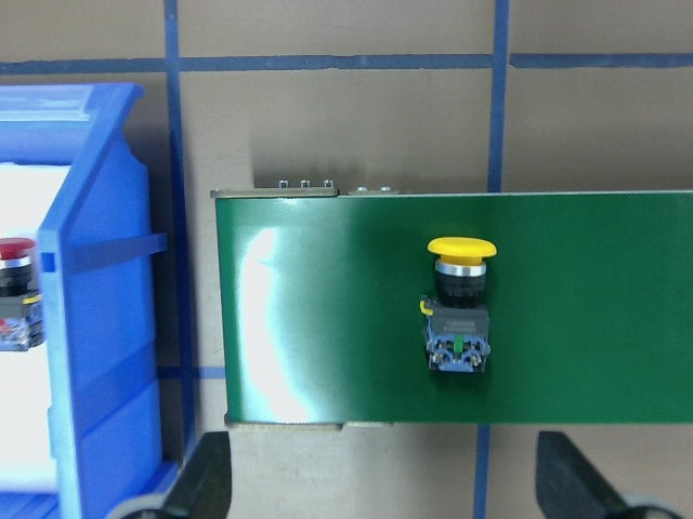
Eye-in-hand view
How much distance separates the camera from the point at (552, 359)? 32.0 centimetres.
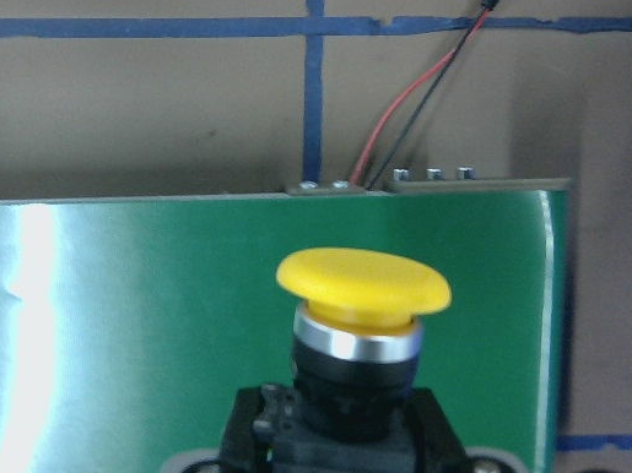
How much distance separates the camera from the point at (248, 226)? 24.6 centimetres.
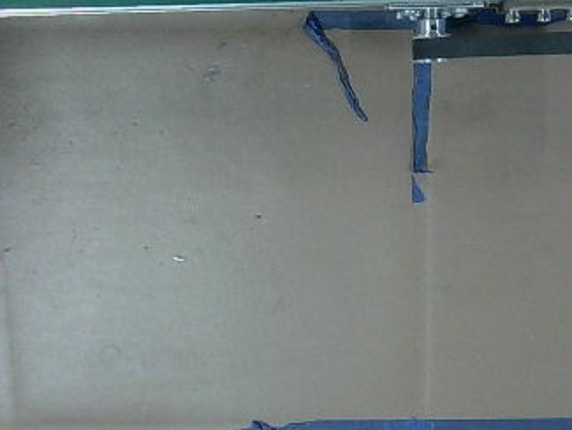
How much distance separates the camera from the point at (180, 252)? 48.6 centimetres.
